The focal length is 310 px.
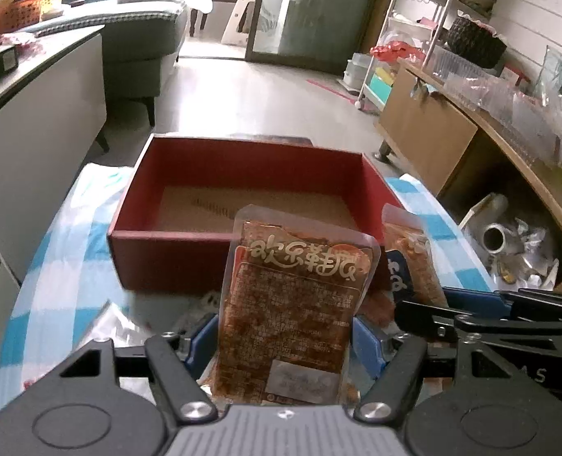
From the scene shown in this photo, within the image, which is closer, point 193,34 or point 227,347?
point 227,347

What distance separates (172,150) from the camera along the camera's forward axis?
0.347 m

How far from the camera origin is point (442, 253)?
380 millimetres

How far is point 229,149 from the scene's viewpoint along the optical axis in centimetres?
36.3

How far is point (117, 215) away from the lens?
220mm

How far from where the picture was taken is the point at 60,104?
1.474ft

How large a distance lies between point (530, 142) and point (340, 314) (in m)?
0.604

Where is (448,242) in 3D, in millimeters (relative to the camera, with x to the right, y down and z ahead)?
(246, 19, 400)

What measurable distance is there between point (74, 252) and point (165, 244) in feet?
0.475

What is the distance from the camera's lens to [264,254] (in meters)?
0.145

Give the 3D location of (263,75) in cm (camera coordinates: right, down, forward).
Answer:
(-10.0, -85.1, 154.2)

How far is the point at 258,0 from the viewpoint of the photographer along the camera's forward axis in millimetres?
1425

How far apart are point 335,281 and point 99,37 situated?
825 millimetres

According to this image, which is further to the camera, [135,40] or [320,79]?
[320,79]

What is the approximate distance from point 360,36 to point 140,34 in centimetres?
153.3

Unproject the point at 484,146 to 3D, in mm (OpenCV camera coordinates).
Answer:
(489, -205, 601)

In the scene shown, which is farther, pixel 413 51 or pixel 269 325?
pixel 413 51

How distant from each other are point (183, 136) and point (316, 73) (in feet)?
5.513

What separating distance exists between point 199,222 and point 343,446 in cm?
30.9

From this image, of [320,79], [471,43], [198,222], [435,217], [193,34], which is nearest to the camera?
[198,222]

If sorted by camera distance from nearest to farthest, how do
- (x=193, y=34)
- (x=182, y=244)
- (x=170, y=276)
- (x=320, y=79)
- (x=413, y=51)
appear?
1. (x=182, y=244)
2. (x=170, y=276)
3. (x=413, y=51)
4. (x=320, y=79)
5. (x=193, y=34)

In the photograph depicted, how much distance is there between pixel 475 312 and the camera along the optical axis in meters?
0.167

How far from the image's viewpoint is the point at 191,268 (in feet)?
0.777
